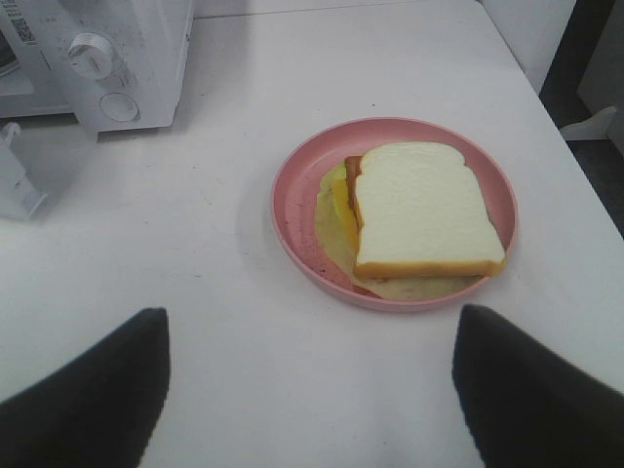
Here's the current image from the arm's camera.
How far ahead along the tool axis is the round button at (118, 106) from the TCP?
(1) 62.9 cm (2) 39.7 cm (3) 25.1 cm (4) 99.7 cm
(2) 39.7 cm
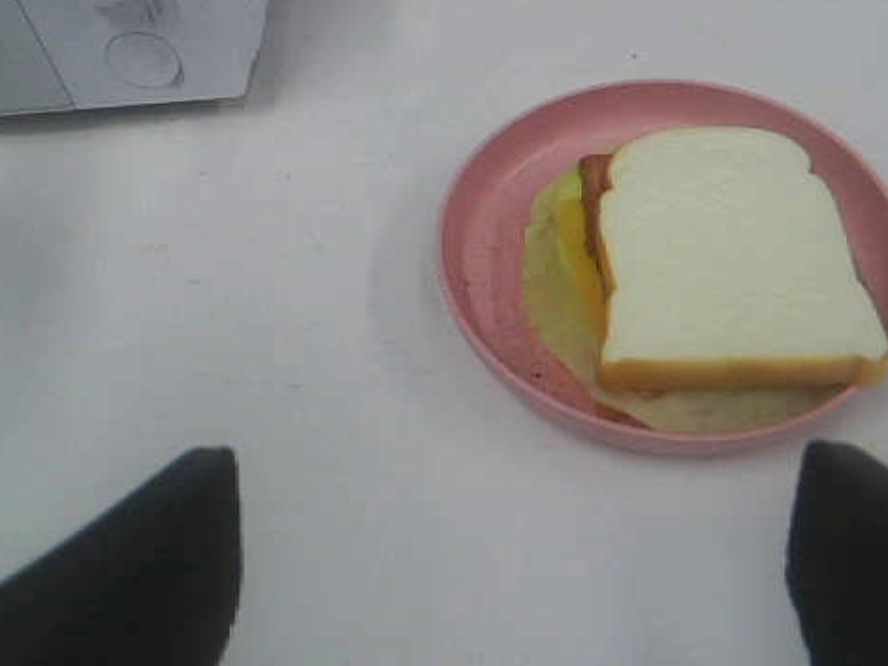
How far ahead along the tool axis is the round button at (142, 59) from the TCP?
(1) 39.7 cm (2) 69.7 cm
(1) 39.7 cm
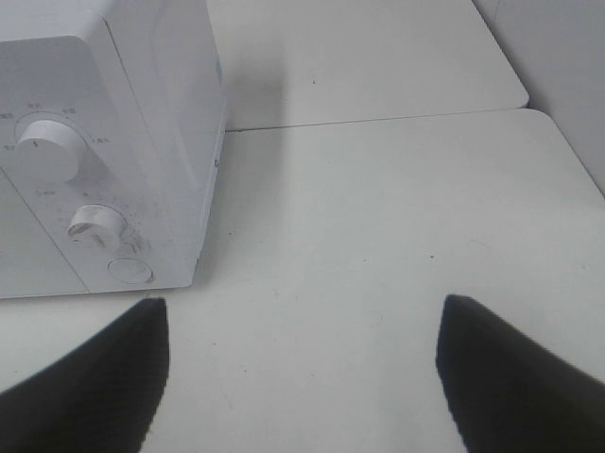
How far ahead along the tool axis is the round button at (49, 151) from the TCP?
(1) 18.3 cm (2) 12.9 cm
(1) 18.3 cm
